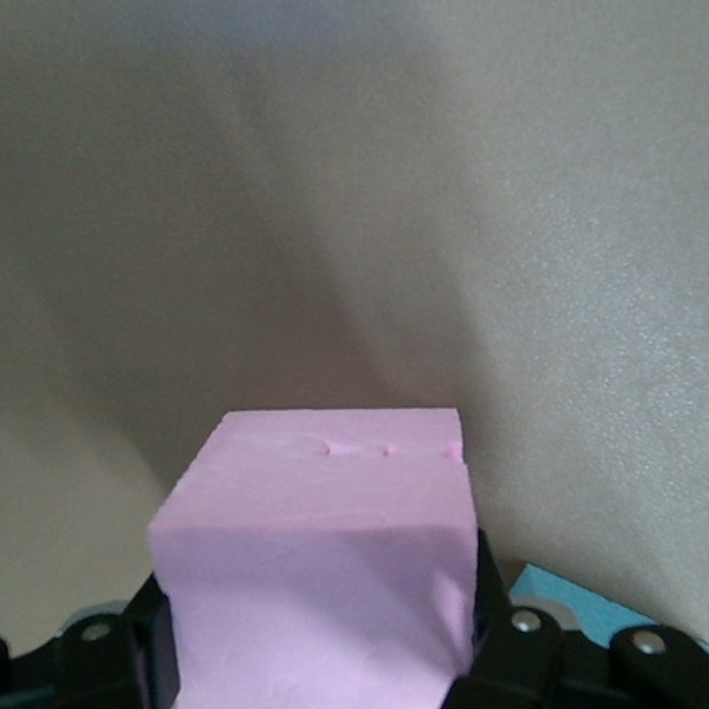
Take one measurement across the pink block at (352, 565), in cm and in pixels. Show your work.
Real size ≈ 5.9 cm
Edges: (155, 565), (475, 565)
Size in the image = 475 - 155 = 320 px
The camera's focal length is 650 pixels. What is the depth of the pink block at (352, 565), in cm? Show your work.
Depth = focal length · real size / size in the image = 650 · 5.9 / 320 = 12.0 cm
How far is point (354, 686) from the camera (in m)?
0.125
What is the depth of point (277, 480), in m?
0.136
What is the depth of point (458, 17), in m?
0.151
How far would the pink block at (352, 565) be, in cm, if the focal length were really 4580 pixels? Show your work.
Depth = focal length · real size / size in the image = 4580 · 5.9 / 320 = 84.4 cm
